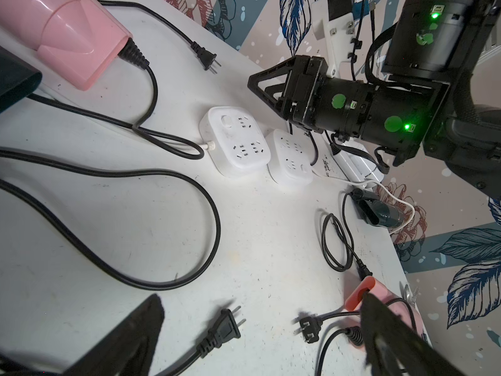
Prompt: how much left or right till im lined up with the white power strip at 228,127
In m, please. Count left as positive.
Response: 0.044

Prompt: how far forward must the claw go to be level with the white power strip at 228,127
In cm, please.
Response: 23.9

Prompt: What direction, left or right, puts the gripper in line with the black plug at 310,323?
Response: right

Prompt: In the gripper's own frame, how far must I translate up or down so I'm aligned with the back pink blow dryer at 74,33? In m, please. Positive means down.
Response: -0.115

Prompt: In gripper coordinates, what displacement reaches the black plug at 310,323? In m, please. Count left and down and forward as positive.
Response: (-0.067, 0.194, 0.110)

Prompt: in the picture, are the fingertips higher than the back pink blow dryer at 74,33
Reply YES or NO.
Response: NO

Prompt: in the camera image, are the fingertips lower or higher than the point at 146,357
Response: higher

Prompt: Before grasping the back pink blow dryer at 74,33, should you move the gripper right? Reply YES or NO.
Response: NO

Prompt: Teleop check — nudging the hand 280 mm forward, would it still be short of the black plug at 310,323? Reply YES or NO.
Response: NO

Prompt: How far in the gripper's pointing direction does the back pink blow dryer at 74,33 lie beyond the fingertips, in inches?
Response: 6.3

